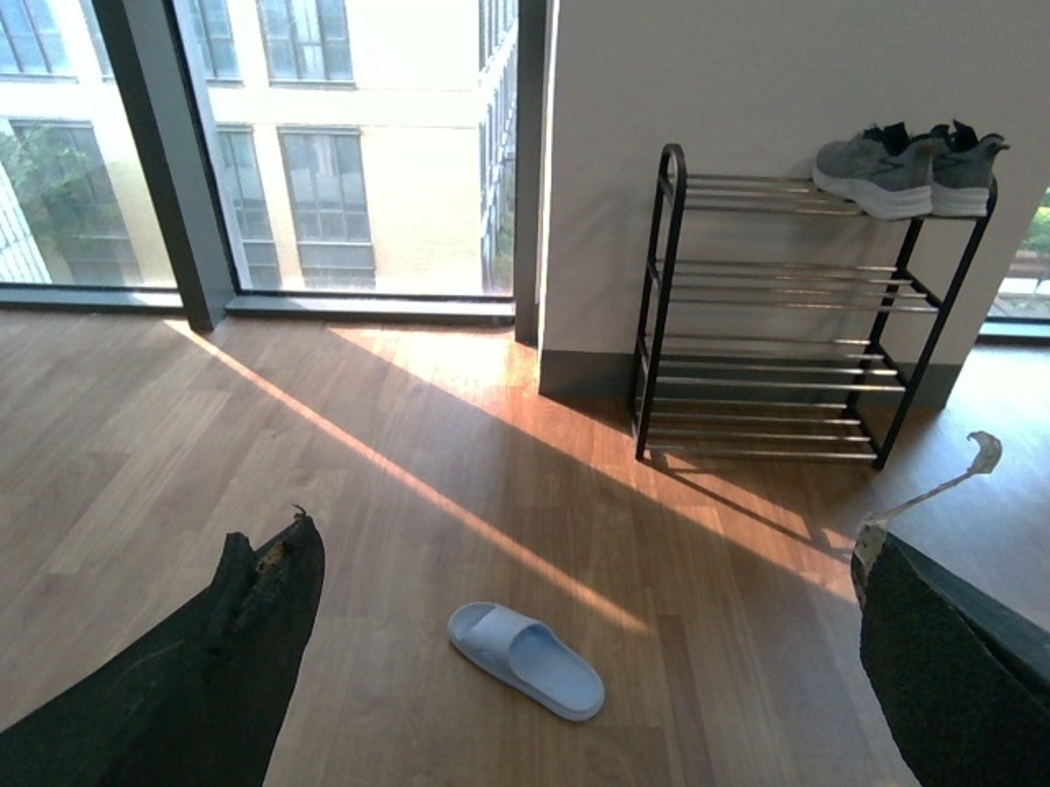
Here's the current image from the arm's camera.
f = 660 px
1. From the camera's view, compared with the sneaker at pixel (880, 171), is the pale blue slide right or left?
left
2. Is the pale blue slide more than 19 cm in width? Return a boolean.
False
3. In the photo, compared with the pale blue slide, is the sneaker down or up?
up
